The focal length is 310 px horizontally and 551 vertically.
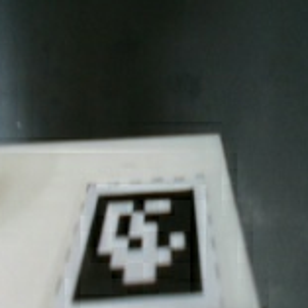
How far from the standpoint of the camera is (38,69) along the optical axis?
0.435ft

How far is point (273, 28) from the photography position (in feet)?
0.413

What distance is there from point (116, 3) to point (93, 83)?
2.1cm

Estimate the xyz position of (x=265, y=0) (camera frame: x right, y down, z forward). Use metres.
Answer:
(0.045, -0.035, 0.124)

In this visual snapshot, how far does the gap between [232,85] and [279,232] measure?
4.8 cm

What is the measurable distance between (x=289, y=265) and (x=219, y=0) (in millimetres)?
81

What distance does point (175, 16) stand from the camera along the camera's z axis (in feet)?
0.414

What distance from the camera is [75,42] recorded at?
13.0 cm

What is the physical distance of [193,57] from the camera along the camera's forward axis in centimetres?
12.9

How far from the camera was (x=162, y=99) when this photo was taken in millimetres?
133

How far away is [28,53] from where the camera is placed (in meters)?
0.131

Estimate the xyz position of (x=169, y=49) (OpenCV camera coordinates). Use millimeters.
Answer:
(7, -24, 129)

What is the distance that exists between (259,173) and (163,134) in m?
0.045

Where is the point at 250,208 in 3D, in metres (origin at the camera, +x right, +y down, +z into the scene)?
(0.045, 0.015, 0.143)

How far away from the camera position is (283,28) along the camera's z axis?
0.412 feet

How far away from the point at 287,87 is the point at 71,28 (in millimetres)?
91

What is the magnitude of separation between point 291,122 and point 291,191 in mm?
19

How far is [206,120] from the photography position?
13.5 cm
